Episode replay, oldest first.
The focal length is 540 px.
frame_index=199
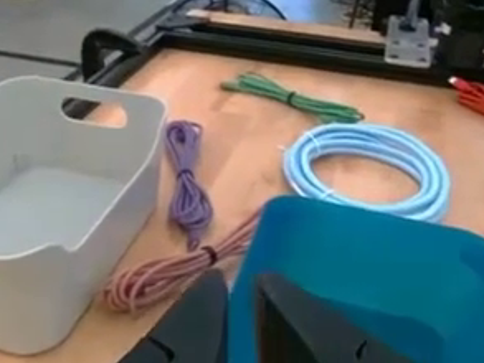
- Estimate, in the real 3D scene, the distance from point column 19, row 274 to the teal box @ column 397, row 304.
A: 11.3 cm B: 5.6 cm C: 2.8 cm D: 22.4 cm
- D
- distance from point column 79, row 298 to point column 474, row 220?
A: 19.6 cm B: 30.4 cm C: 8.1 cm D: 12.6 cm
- B
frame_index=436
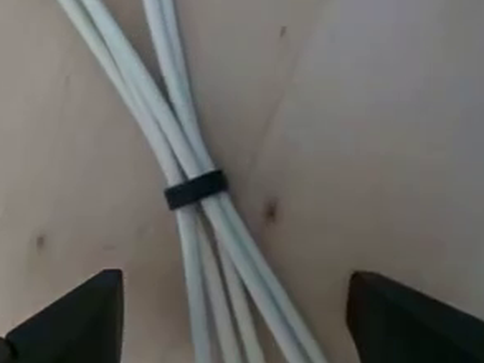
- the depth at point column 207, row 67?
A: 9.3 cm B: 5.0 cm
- A
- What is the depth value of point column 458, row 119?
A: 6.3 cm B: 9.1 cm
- B
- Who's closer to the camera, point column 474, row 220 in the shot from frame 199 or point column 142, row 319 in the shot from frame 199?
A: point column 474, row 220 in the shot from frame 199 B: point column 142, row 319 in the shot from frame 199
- B
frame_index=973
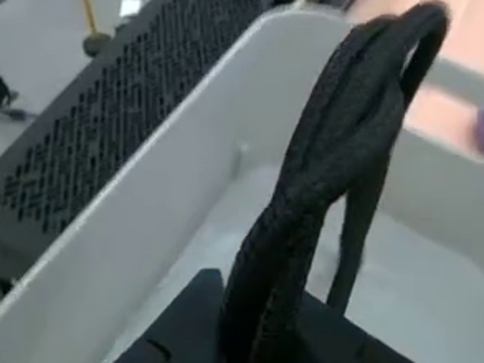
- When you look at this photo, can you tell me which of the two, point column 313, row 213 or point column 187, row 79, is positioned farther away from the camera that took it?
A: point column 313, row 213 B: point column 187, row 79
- B
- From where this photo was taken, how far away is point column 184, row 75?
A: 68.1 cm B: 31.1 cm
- A
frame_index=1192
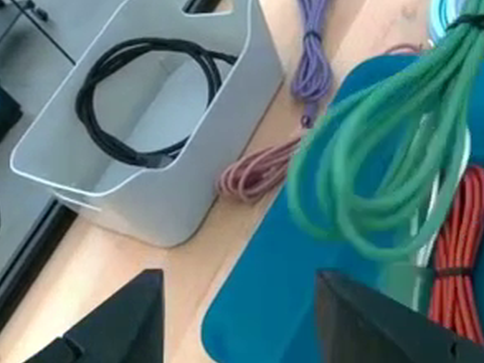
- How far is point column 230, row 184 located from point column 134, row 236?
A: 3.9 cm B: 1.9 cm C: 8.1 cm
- C
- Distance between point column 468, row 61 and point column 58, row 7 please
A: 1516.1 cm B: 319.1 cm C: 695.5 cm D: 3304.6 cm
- B
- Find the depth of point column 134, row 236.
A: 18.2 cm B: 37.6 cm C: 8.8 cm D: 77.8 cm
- B
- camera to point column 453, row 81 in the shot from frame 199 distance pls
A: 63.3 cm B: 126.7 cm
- A
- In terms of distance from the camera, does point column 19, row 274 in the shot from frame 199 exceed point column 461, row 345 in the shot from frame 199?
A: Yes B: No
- B
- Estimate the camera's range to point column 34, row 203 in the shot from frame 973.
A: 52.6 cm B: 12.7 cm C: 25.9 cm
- A
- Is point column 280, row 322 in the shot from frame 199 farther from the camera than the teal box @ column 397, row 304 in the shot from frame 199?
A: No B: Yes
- A
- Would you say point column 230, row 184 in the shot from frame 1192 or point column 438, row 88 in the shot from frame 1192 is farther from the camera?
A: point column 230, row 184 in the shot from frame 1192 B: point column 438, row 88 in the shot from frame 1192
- A
